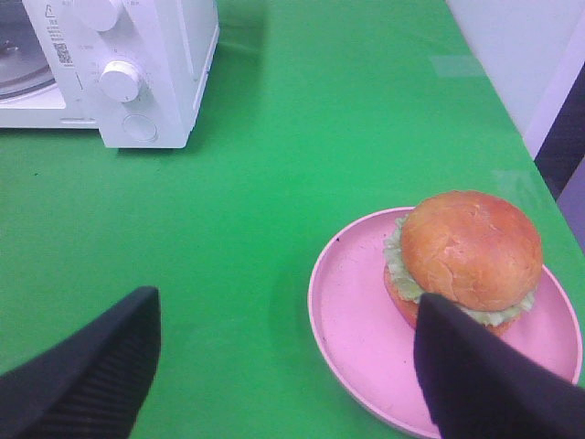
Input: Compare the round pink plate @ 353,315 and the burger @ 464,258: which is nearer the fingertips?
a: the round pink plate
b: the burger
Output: b
